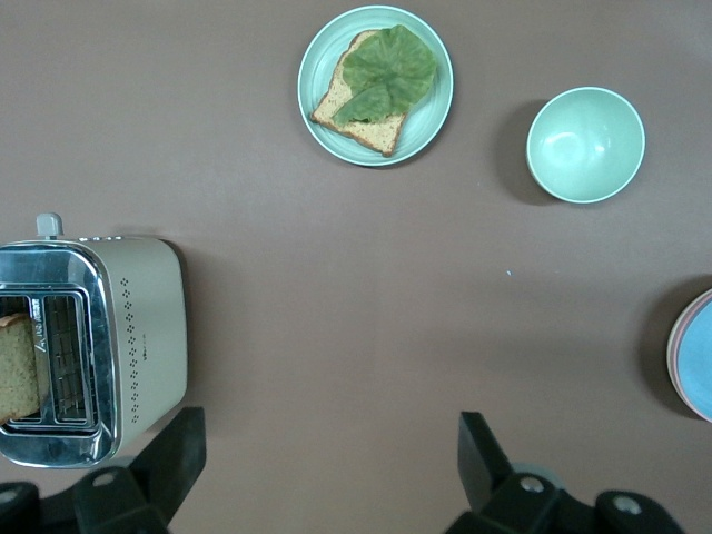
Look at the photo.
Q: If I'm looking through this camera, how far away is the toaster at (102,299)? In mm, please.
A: 449 mm
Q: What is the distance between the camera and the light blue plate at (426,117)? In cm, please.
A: 55.0 cm
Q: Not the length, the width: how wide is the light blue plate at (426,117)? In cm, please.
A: 19.6 cm
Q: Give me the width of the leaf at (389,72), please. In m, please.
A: 0.100 m
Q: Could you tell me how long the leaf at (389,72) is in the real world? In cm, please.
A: 14.2 cm
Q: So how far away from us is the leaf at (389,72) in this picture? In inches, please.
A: 20.8 in
